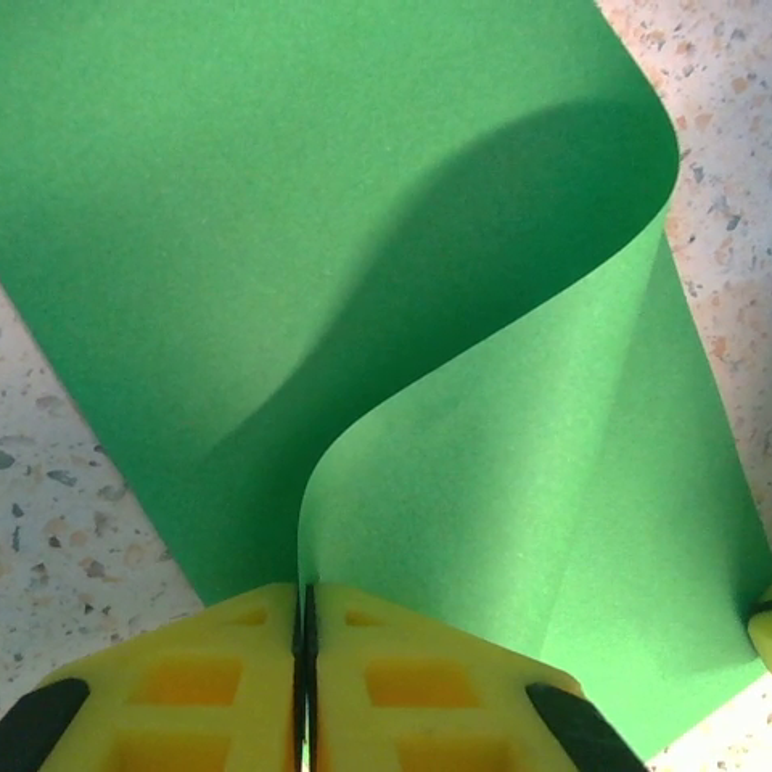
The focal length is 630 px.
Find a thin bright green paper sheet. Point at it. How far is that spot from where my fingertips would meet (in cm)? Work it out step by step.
Where the fingertips would meet: pixel (305, 615), depth ~ 9.3 cm
Thin bright green paper sheet: pixel (335, 248), depth ~ 9.5 cm
Forward = object depth - fingertip depth = 9.5 - 9.3 = 0.2 cm
Right of the fingertips ~ 0.4 cm
Down from the fingertips ~ -5.5 cm
Straight-line distance = sqrt(forward**2 + right**2 + down**2) = sqrt(0.2**2 + 0.4**2 + (-5.5)**2) = 5.5 cm
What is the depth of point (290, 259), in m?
0.093
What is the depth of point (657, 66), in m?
0.103
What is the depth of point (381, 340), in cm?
9.8
